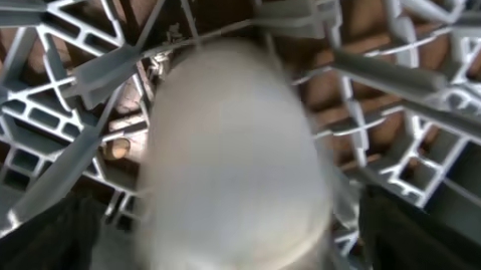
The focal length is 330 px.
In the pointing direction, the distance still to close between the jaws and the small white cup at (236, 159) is 0.010 meters.
